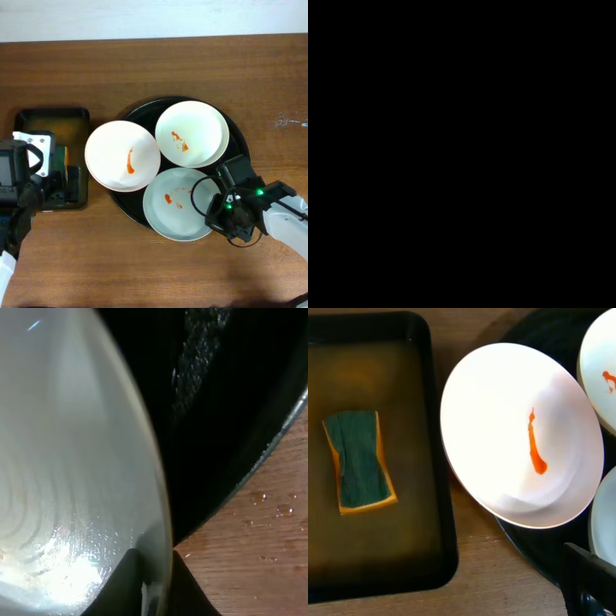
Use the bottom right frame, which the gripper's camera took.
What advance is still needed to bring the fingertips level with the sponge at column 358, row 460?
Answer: 17 cm
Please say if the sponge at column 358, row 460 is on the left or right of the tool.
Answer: left
